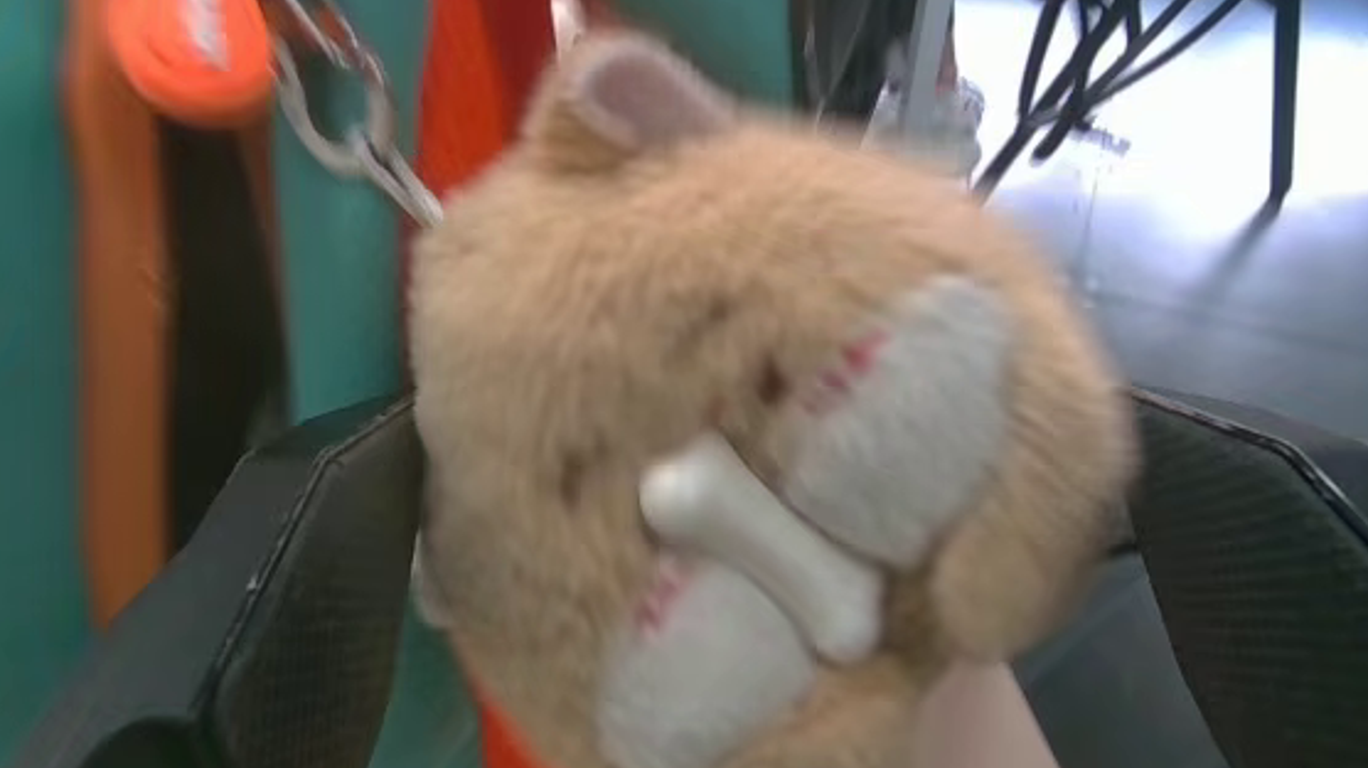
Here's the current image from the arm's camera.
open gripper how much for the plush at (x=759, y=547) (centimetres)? 6.3 cm.
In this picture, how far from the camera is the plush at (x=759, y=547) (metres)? 0.084 m.
